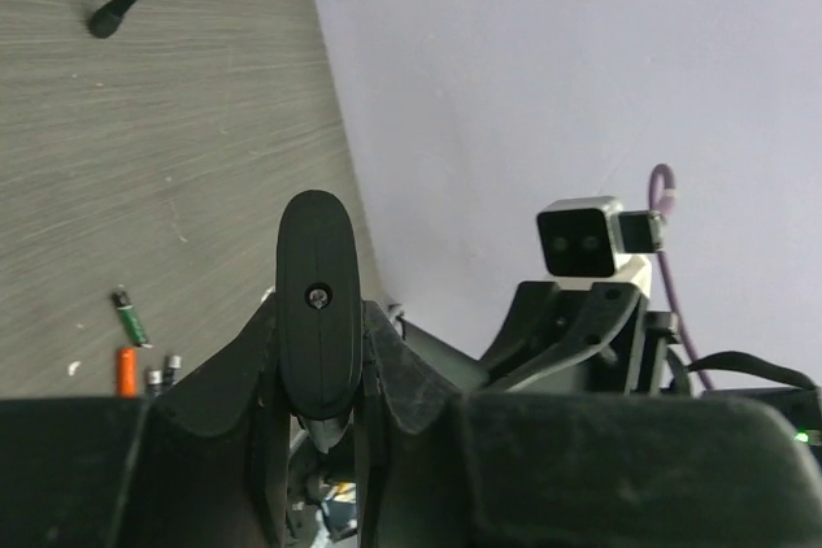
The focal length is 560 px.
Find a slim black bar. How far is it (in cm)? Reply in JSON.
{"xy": [105, 21], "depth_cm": 40.5}
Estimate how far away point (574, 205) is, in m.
0.32
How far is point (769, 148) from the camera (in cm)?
63.4
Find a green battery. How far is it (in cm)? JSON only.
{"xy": [121, 300], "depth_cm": 40.3}
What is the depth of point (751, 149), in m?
0.64
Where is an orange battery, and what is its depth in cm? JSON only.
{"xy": [125, 359], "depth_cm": 39.8}
